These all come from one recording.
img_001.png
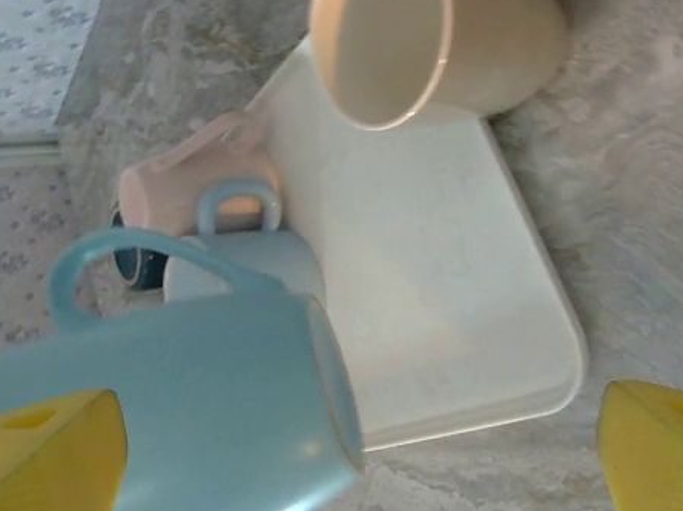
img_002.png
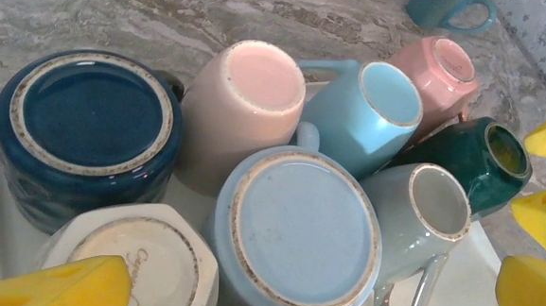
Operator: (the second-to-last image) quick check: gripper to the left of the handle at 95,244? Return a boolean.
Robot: False
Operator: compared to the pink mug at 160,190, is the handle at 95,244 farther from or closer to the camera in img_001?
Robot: closer
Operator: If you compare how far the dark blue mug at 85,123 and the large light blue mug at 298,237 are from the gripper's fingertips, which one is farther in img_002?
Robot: dark blue mug
